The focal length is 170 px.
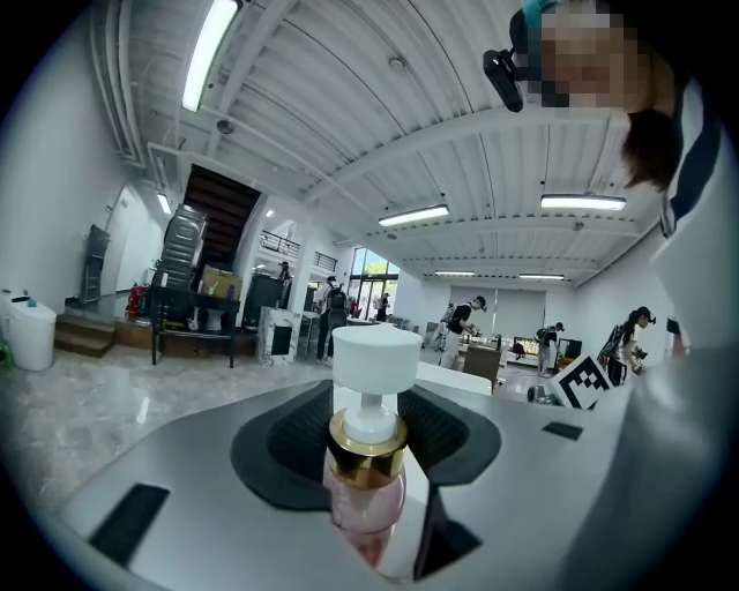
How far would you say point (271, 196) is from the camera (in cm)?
255.9

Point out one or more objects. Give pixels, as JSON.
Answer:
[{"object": "pink pump bottle", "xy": [367, 484]}]

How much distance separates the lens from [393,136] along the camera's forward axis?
149.0 cm

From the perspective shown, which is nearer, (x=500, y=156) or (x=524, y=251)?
(x=500, y=156)

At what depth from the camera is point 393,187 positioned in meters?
2.36

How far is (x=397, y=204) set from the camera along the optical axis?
2.79m

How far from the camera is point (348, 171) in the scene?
1.98 meters

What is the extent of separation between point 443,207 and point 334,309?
7.292 ft

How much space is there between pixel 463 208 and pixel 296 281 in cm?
306.4

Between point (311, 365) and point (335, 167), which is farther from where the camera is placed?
point (311, 365)

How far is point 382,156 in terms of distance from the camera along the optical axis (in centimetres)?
162.2

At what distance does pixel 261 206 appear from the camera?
8.609 ft

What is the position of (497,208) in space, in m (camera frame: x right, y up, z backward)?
(2.025, 1.352, -2.170)

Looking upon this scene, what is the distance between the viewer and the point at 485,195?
2.01 metres

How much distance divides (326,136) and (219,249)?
313.5 centimetres

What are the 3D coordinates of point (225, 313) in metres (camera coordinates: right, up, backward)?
(-2.150, -0.281, -2.224)

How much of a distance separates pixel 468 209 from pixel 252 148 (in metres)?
3.37

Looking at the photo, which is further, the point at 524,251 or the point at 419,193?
the point at 524,251
